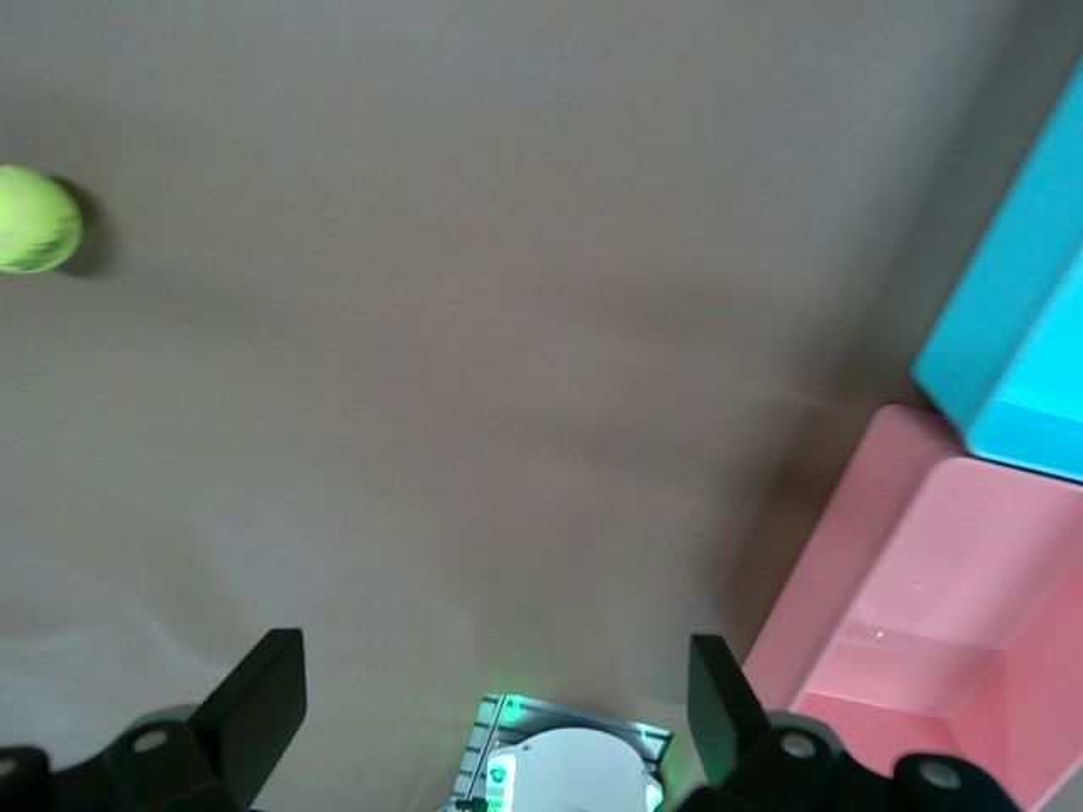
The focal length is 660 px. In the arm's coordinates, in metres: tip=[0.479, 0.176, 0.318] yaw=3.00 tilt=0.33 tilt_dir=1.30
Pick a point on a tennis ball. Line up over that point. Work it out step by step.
Tennis ball: pixel (39, 212)
Spot straight below the gripper: (543, 299)
Error right in the picture ≈ -0.310 m
Error up in the picture ≈ 0.068 m
Picture right, in the arm's axes = (cos(yaw), sin(yaw)) = (cos(3.00), sin(3.00)) = (-0.990, 0.141)
Picture up, in the arm's axes = (-sin(yaw), cos(yaw)) = (-0.141, -0.990)
Move = error right × picture right + error up × picture up = -0.310 × (-0.990, 0.141) + 0.068 × (-0.141, -0.990) = (0.297, -0.111) m
New position = tip + move = (0.479, 0.176) + (0.297, -0.111) = (0.776, 0.065) m
Distance to move = √(0.297² + (-0.111)²) = 0.317 m
Lined up before the move (within 0.02 m)? 0.317 ≥ 0.02, so no
